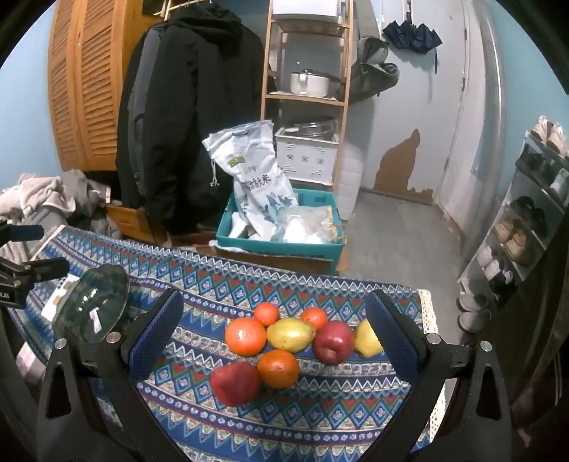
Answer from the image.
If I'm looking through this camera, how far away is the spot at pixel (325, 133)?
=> approx. 0.784 m
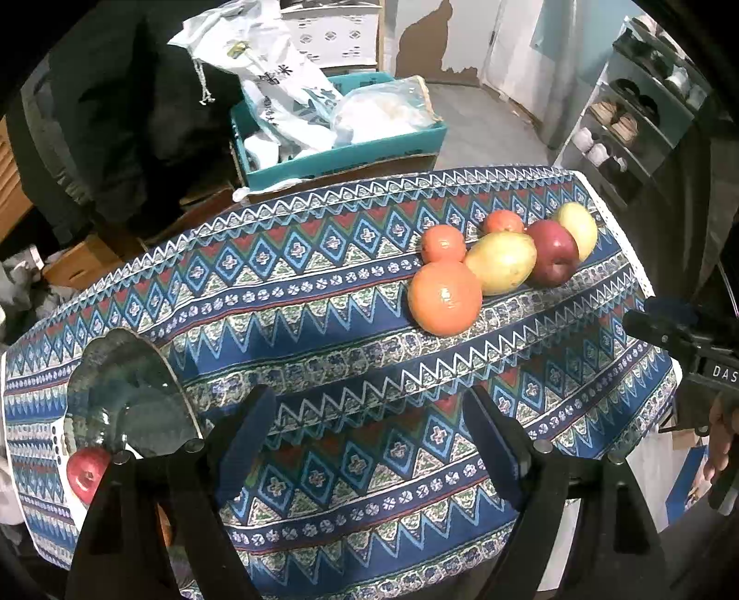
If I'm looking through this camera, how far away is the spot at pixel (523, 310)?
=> approx. 0.278 m
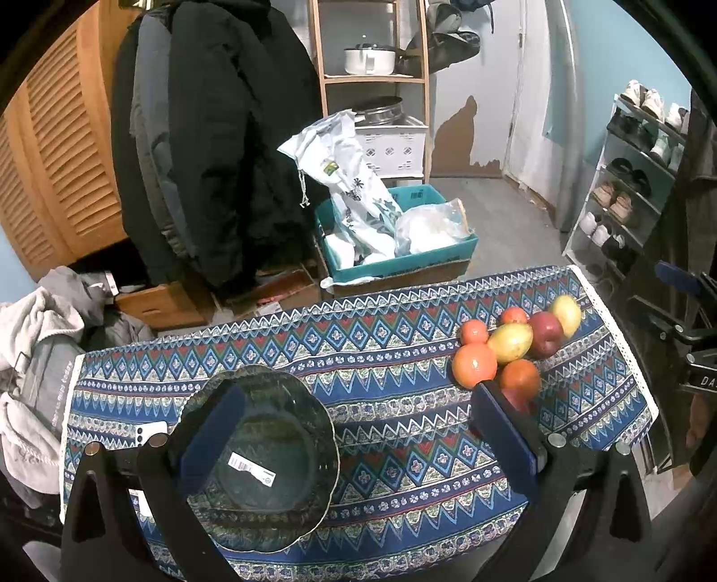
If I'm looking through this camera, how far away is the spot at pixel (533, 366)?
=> approx. 0.328 m
